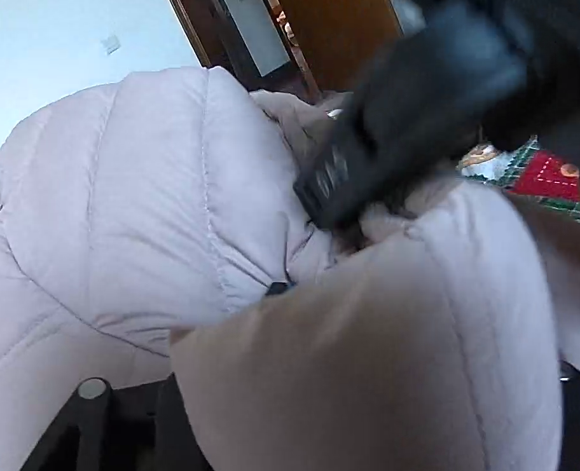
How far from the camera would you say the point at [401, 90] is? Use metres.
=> 0.07 metres
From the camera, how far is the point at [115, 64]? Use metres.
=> 1.90 metres
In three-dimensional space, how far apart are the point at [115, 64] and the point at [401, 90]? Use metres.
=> 2.28 metres
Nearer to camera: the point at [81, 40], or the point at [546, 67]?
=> The point at [546, 67]
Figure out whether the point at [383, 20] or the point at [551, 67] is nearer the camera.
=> The point at [551, 67]
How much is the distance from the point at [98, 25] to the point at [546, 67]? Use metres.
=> 2.35 metres
